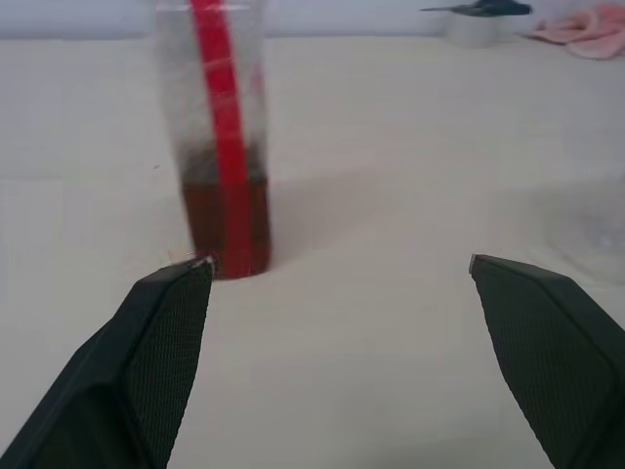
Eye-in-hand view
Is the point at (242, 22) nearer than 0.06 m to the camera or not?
No

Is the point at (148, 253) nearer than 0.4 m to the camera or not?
Yes

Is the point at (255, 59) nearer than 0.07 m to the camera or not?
No

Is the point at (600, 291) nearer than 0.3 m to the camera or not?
Yes

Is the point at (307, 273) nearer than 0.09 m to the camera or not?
No

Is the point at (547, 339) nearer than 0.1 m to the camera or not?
Yes

